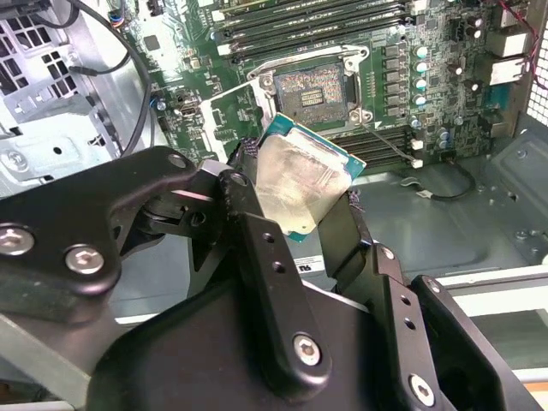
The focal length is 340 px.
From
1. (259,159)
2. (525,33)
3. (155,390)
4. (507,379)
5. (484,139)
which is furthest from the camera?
(484,139)

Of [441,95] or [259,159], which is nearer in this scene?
[259,159]

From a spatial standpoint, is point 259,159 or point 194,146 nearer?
point 259,159

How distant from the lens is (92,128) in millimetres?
235

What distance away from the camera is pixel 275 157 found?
0.456ft

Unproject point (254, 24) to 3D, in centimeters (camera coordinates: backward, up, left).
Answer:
(-26.4, 14.0, 1.4)

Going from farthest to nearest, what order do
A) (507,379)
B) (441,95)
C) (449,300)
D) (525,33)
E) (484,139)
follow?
(484,139) > (441,95) > (525,33) > (449,300) > (507,379)

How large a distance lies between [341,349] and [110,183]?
6.6cm

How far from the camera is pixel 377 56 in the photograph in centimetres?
27.8

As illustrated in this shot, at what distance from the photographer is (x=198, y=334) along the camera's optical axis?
6.2 cm

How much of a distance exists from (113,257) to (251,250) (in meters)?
0.03

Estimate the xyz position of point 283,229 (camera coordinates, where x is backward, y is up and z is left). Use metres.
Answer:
(-0.161, -0.012, -0.005)

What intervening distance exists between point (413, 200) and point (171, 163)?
0.26m

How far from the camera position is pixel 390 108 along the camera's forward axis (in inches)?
11.80

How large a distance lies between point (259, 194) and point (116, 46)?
0.23 metres

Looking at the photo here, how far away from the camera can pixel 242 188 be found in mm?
109

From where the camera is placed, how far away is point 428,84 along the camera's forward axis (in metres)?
0.29

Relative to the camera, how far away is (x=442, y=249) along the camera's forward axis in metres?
0.26

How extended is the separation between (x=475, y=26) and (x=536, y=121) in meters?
0.09

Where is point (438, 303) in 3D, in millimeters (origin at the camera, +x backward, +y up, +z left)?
(-104, -31, -51)

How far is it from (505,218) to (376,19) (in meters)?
0.18

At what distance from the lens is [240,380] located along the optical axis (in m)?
0.06

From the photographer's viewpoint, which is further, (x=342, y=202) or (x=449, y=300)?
(x=342, y=202)
